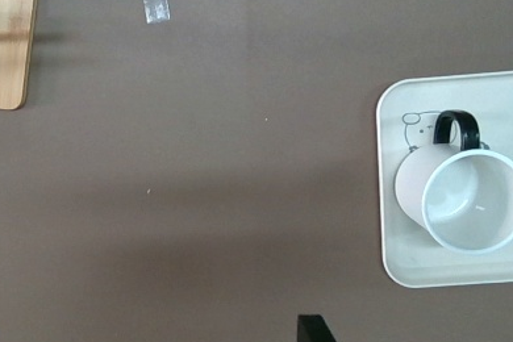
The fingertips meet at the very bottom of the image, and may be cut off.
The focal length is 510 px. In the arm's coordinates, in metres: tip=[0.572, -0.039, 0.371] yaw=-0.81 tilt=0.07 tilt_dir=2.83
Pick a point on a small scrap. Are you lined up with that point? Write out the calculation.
Small scrap: at (157, 8)
Where the gripper would land: (193, 151)
Gap right in the image ≈ -0.036 m
Gap up in the image ≈ 0.150 m
Image right, in the arm's axes = (cos(yaw), sin(yaw)) = (cos(-0.81), sin(-0.81)) = (0.689, -0.724)
Image up, in the arm's axes = (-sin(yaw), cos(yaw)) = (0.724, 0.689)
Move = gap right · image right + gap up · image up = -0.036 · (0.689, -0.724) + 0.150 · (0.724, 0.689) = (0.084, 0.129) m
Target = tip + move = (0.572, -0.039) + (0.084, 0.129) = (0.656, 0.090) m
Length of the move = √(0.084² + 0.129²) = 0.154 m
Lined up (within 0.02 m)? 0.154 ≥ 0.02, so no
